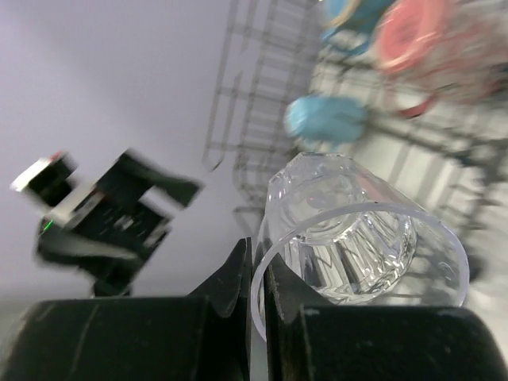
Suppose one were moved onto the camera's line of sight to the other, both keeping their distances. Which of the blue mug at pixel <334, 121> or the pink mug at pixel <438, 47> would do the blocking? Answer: the pink mug
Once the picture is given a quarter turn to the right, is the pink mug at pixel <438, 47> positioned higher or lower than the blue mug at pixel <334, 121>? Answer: lower
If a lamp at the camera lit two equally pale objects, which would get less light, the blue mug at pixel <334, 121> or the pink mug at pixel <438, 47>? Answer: the blue mug
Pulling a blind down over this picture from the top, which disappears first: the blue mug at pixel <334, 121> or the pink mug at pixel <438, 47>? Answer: the pink mug
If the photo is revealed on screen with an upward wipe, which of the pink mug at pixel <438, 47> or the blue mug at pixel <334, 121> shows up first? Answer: the blue mug
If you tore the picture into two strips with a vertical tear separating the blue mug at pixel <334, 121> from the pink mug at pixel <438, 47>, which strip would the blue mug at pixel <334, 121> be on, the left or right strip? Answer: left
